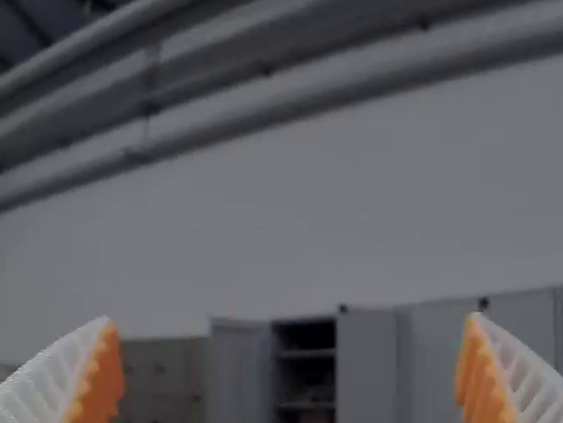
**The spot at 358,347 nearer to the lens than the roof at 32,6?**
yes

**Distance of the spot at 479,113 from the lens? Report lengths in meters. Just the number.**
3.917

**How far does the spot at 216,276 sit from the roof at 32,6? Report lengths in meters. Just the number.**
2.852

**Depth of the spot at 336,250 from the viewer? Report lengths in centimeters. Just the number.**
427.7

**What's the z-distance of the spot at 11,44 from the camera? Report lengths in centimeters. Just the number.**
587.1

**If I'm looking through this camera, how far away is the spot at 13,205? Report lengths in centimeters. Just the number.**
658.1

